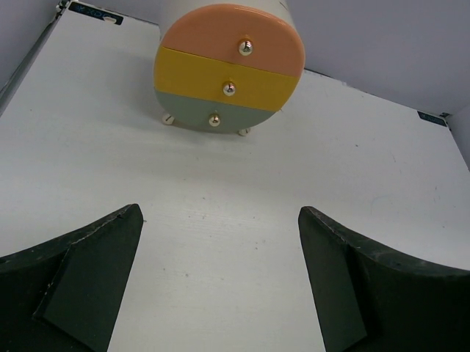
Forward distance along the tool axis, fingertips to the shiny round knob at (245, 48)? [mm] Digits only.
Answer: 302
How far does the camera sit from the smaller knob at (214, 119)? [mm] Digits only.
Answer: 507
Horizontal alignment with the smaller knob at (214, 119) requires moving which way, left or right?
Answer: left
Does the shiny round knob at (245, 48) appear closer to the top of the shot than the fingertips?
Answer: yes
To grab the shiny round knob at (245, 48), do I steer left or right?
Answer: right
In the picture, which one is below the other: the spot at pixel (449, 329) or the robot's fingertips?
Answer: the spot at pixel (449, 329)
